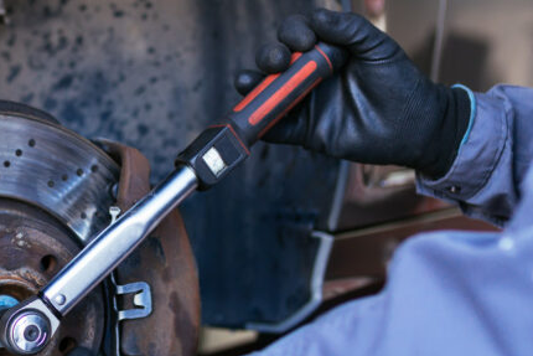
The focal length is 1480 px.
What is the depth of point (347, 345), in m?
0.870
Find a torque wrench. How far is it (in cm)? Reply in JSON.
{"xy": [166, 199], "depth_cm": 104.8}
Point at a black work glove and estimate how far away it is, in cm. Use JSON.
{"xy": [365, 99], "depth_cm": 115.5}
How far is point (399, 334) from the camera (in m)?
0.847
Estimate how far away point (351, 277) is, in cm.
128.2
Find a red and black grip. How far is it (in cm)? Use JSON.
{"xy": [259, 113], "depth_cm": 107.6}
